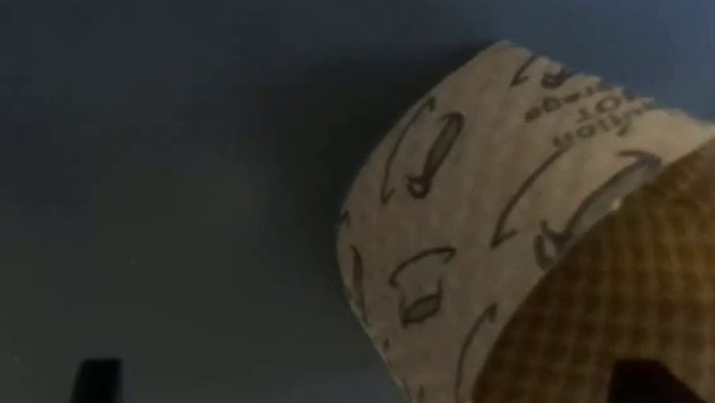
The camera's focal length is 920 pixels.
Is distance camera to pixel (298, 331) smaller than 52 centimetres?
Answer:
yes
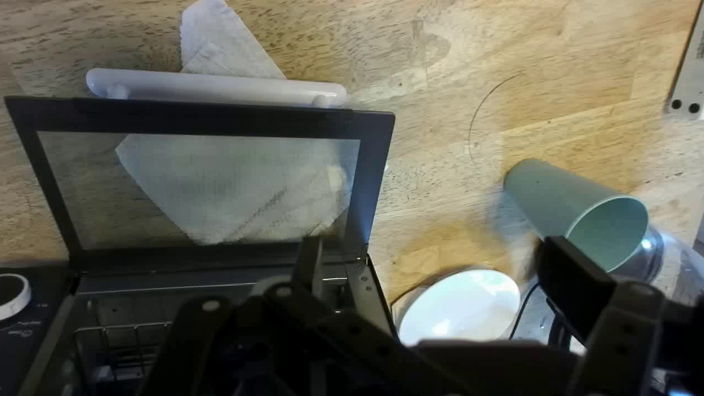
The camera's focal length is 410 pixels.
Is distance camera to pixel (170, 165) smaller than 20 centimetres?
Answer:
no
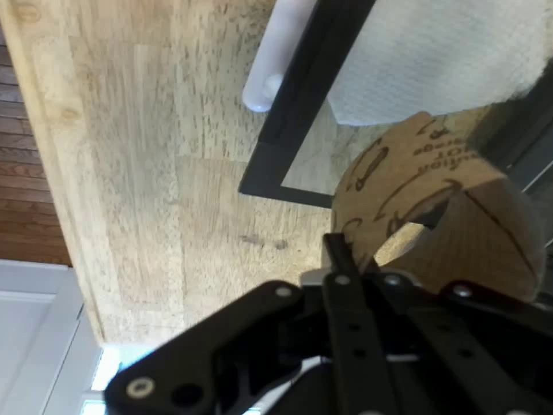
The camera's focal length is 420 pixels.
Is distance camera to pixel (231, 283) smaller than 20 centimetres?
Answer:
no
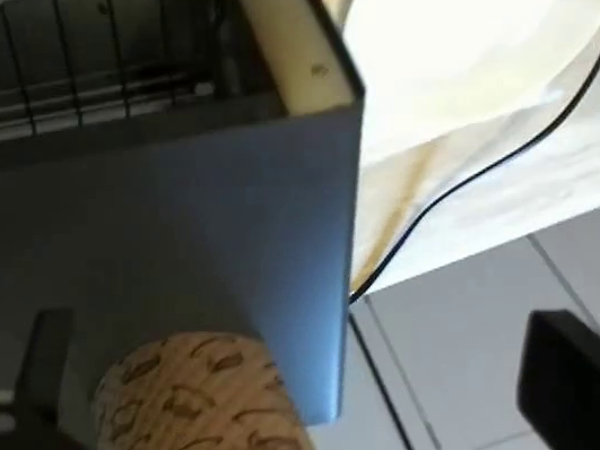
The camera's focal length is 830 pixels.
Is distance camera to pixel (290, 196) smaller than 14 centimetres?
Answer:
no
